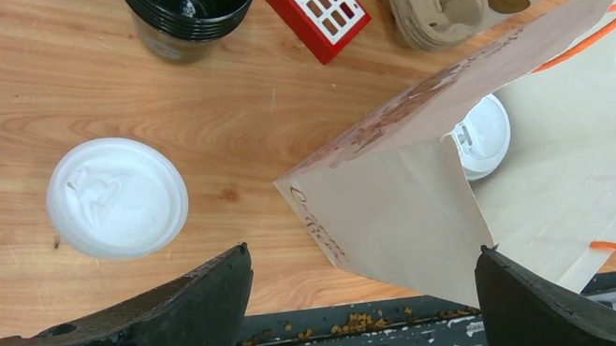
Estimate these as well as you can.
Which is closest to the pincers, the red block located at [316, 6] or the paper bag located at [608, 111]?
the paper bag
L/R offset to the white lid located at [118, 195] from the tips? Give it in cm. No need to be exact.
Approximately 19 centimeters to the left.
